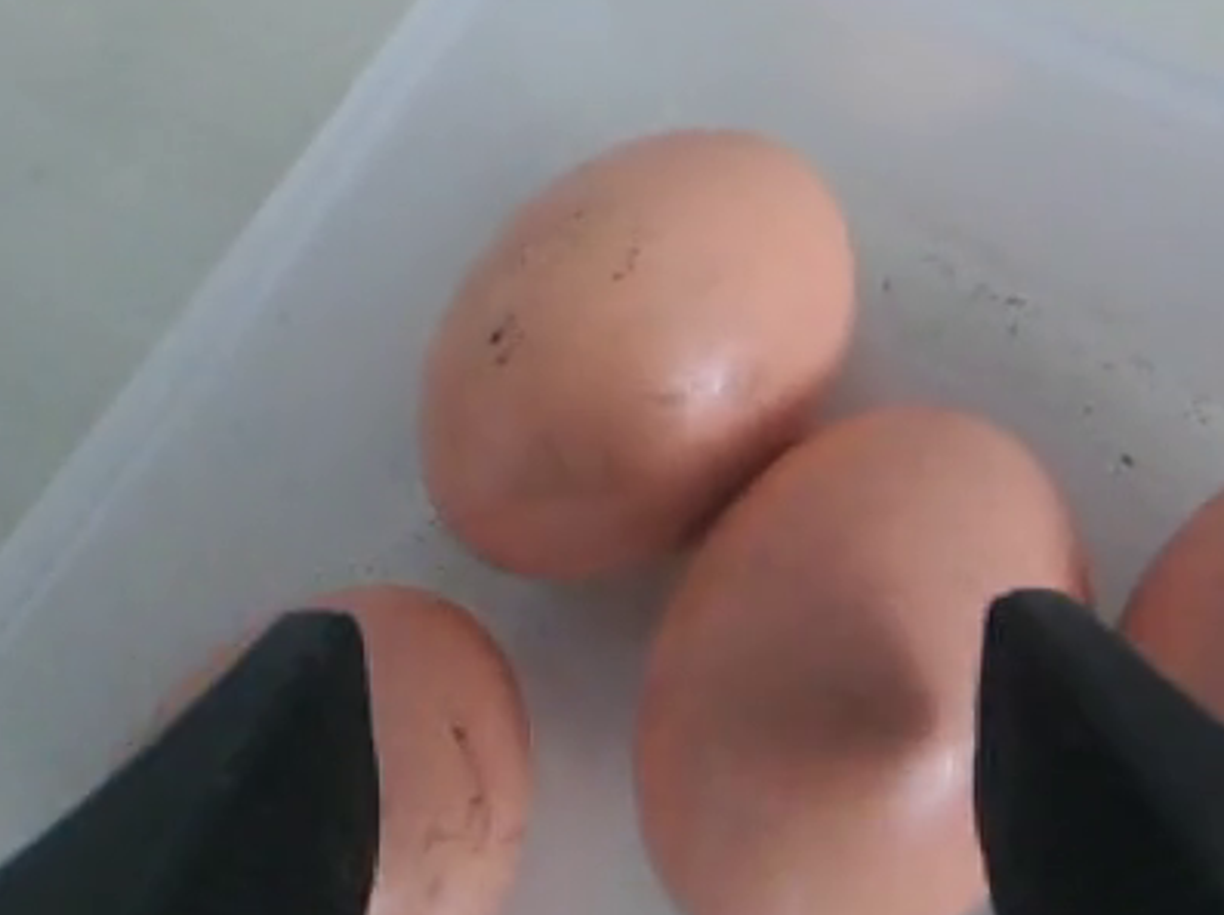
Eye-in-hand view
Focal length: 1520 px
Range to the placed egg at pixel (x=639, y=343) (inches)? 6.1
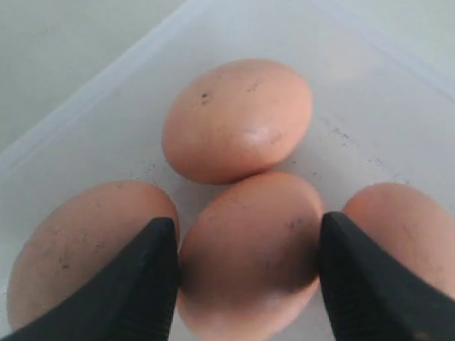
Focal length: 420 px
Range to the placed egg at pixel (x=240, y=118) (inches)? 5.2
